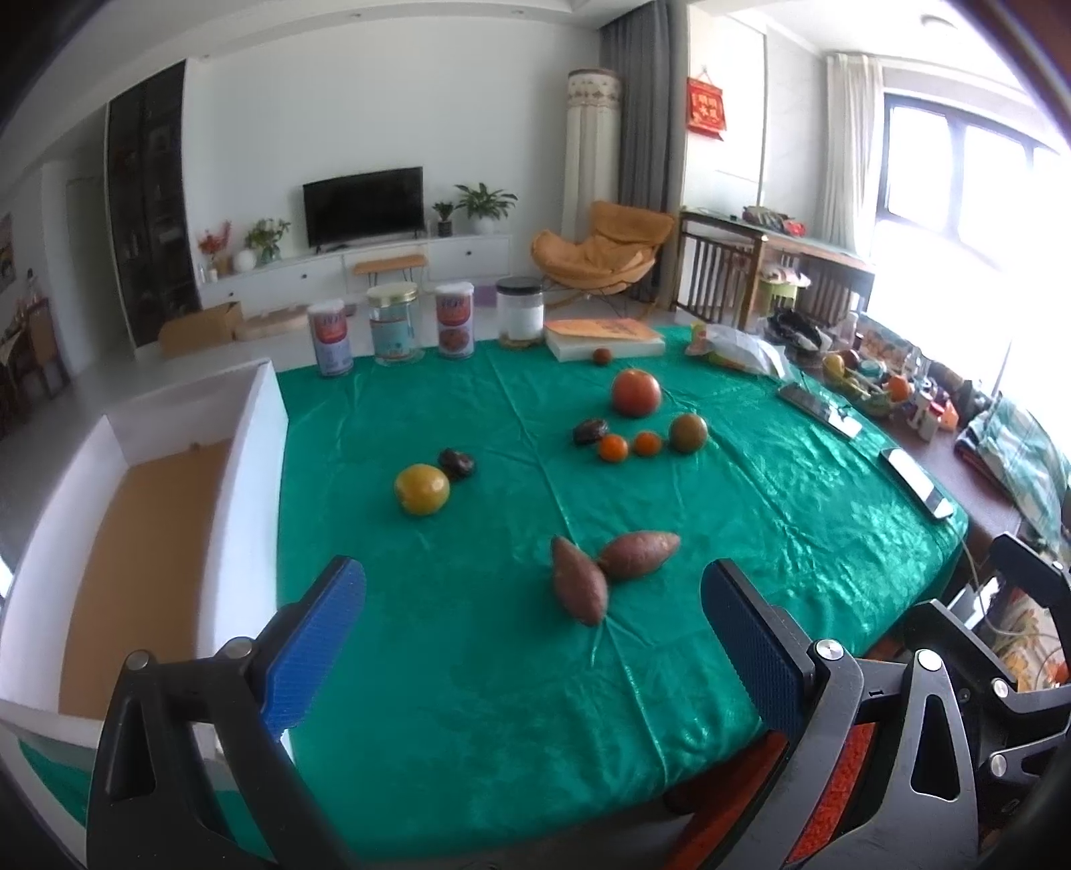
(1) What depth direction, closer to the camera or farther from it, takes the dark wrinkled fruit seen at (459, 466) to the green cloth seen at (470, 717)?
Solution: closer
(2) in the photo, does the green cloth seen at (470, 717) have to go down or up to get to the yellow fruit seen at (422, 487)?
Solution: up
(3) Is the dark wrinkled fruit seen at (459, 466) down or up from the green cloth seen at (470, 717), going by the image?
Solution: up
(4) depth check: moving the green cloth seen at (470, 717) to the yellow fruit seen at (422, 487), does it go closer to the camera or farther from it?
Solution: farther
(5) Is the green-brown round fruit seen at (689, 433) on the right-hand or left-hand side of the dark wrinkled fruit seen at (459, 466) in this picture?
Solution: right
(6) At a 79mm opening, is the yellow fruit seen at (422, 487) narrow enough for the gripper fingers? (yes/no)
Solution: Yes
